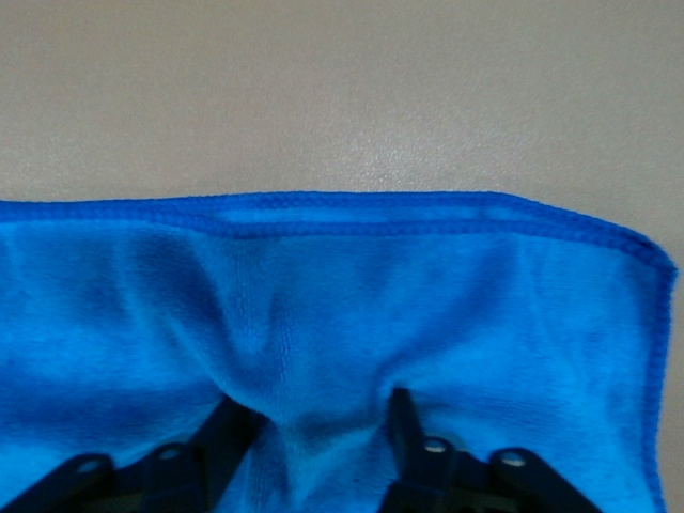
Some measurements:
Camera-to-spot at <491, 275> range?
Around 135 millimeters

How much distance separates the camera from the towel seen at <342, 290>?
Around 134 millimeters

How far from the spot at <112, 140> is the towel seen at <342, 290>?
Around 93 millimeters

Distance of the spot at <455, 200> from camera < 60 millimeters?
No

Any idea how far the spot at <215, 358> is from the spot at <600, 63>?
Around 162 millimeters

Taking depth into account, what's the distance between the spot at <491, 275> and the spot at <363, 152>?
Around 59 millimeters

